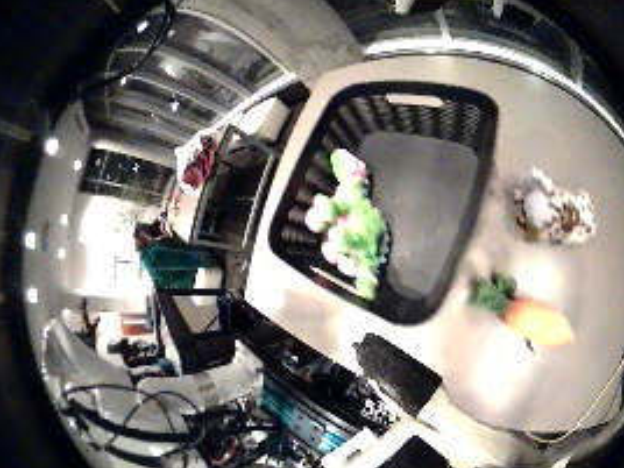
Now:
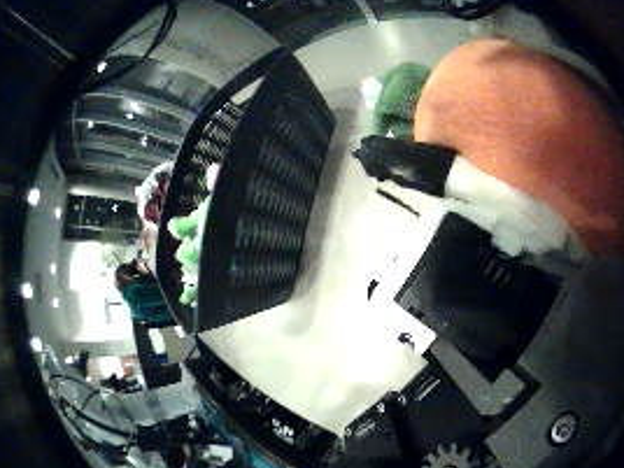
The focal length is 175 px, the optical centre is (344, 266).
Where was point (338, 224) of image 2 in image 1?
[480, 248]
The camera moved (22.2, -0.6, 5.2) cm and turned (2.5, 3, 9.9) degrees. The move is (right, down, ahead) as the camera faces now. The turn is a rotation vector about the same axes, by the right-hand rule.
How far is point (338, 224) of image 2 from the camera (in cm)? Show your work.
Same point in image 1: (480, 248)
Lens distortion: too large to triangulate
Depth by eye ≈ 21.8 cm
